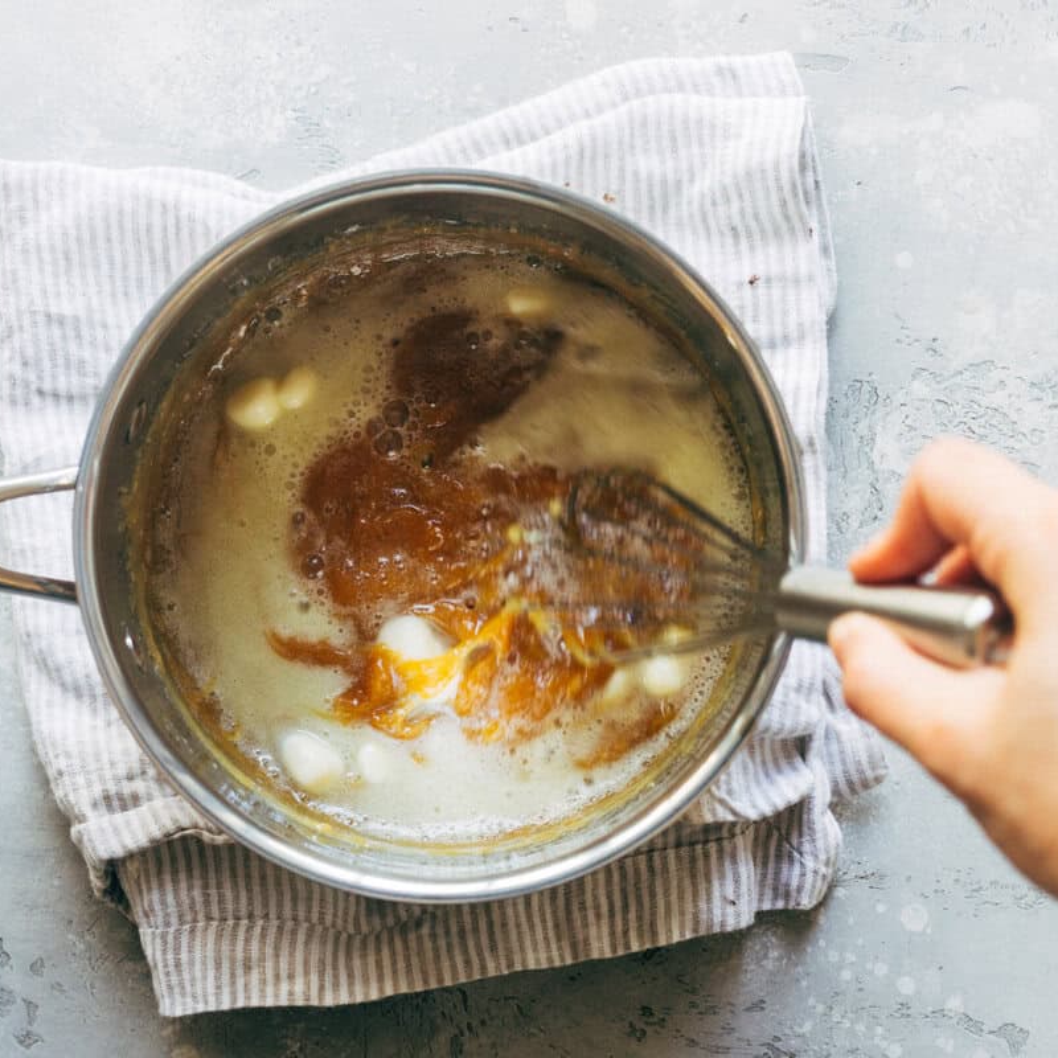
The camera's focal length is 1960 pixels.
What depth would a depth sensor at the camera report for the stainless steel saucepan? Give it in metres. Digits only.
0.517
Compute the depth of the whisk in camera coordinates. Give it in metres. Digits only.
0.516
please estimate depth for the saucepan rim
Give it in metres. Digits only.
0.509
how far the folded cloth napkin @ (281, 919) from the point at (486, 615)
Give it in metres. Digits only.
0.104
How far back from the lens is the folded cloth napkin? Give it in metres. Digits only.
0.551
